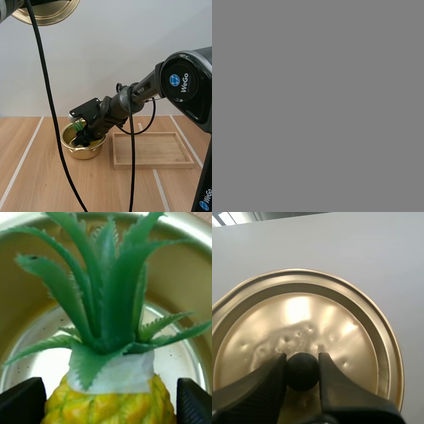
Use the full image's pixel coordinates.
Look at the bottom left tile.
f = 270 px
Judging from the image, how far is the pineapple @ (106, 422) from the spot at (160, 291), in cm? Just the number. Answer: 10.0
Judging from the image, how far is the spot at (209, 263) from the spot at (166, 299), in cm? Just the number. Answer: 5.0
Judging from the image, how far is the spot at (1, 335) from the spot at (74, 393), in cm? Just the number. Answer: 8.6
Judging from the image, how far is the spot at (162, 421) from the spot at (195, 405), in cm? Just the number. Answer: 1.3
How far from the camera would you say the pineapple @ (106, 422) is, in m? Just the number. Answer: 0.085
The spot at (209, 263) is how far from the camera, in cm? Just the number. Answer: 11.9
